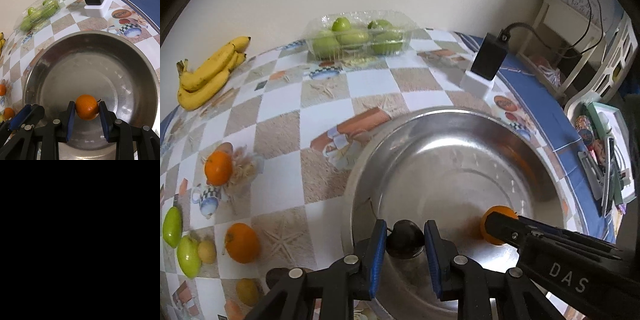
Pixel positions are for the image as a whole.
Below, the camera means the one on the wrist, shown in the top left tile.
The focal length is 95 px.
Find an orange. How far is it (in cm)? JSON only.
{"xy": [86, 109], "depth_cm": 11.1}
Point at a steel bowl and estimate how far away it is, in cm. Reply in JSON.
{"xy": [145, 72], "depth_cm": 11.3}
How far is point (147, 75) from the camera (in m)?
0.111
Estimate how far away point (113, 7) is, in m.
0.188
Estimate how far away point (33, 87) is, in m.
0.169
